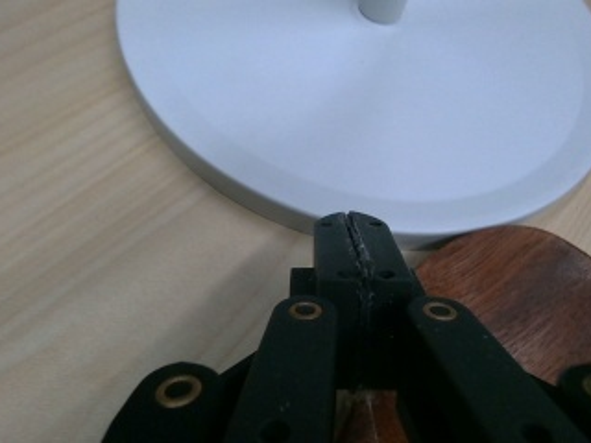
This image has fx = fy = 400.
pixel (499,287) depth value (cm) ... 12
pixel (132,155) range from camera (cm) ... 13
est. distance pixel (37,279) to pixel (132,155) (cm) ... 5
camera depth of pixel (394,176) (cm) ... 13
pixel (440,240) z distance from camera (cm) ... 13
